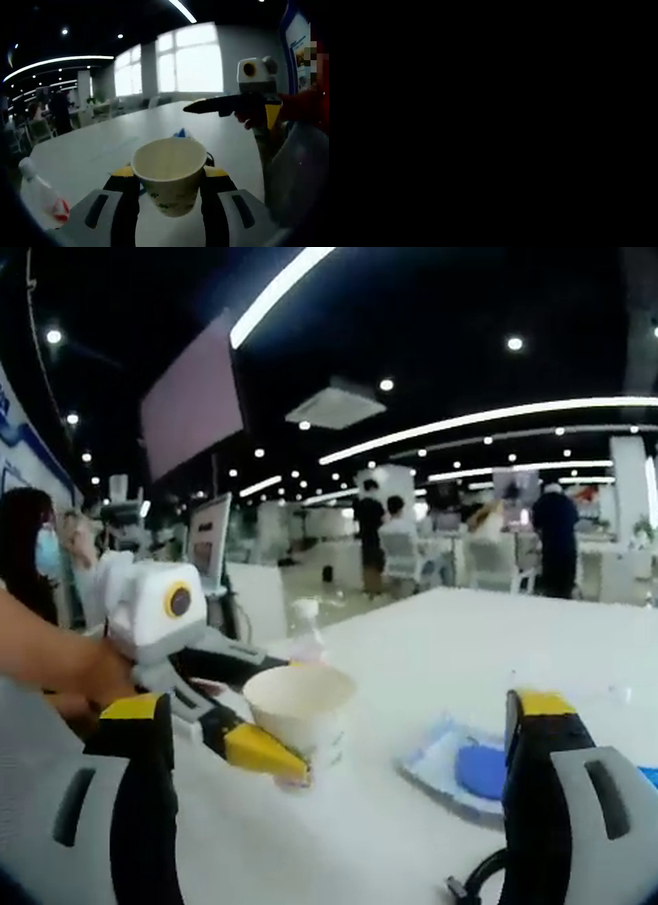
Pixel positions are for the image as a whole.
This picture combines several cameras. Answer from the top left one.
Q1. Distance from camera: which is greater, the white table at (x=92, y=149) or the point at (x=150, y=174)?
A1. the white table at (x=92, y=149)

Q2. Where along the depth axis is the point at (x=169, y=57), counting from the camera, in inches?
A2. 100.0 in

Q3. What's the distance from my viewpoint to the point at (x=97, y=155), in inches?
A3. 14.6 in

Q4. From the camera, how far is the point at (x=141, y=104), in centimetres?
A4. 264.0 cm

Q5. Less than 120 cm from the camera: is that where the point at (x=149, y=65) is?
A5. no

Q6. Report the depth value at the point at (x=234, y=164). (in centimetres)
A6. 28.7 cm

